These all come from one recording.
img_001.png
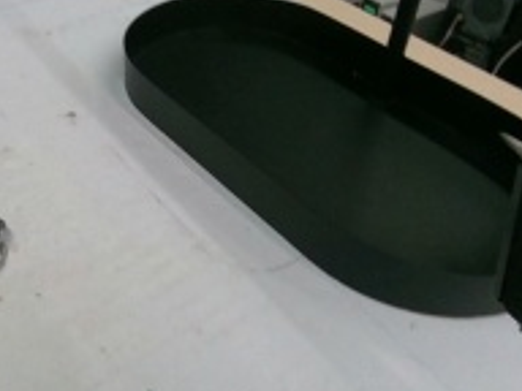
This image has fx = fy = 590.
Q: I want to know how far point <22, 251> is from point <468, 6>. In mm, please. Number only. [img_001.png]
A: 1506
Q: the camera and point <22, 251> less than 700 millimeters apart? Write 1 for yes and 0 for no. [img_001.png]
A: 1
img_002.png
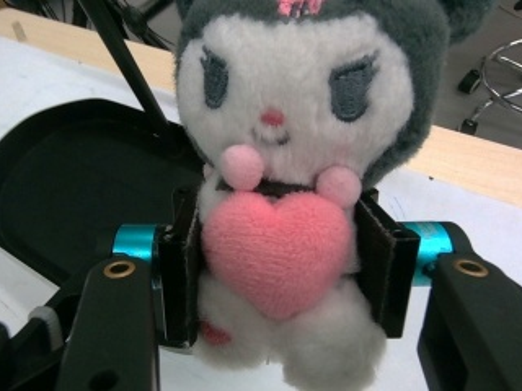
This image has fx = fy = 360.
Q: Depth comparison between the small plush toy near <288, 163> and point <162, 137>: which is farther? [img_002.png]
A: point <162, 137>
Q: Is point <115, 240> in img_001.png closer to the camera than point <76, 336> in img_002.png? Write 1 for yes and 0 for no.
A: 0
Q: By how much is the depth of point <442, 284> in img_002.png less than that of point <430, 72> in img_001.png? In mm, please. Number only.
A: 320
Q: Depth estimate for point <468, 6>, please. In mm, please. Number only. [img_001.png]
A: 1552
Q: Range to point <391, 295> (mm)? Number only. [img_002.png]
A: 80
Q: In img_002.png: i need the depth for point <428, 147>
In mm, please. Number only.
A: 319
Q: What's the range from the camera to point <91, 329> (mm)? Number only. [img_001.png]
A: 248
